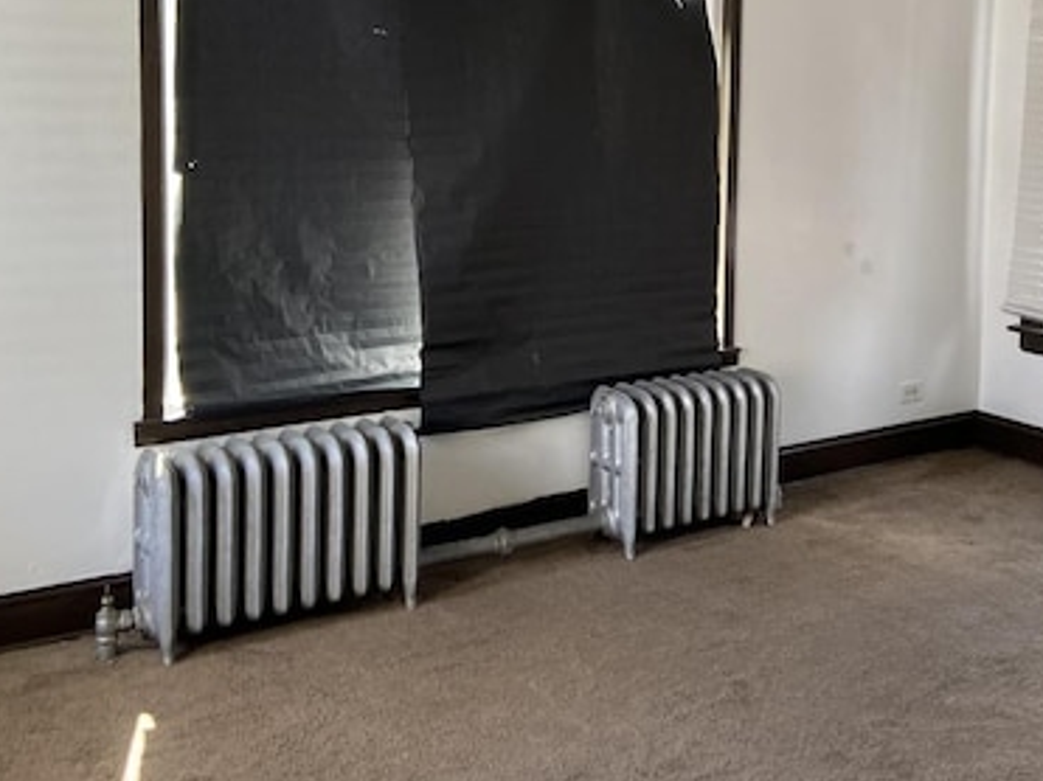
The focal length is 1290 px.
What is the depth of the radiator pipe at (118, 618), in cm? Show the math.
Edge pixels: (107, 585), (107, 659)
Real size ≈ 19.3 cm
Size in pixels = 659 − 585 = 74 px
Distance from the camera = focal length × real size ÷ size in pixels = 1290 × 19.3 ÷ 74 = 336.4 cm
